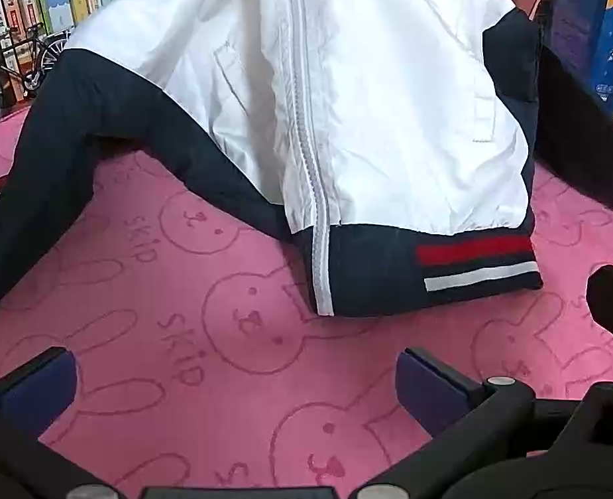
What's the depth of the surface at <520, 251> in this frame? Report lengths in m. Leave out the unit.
0.316
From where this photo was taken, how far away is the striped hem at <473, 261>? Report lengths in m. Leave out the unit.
0.306
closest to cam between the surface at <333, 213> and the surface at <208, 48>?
surface at <333, 213>
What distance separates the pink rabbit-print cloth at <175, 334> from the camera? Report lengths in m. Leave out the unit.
0.274
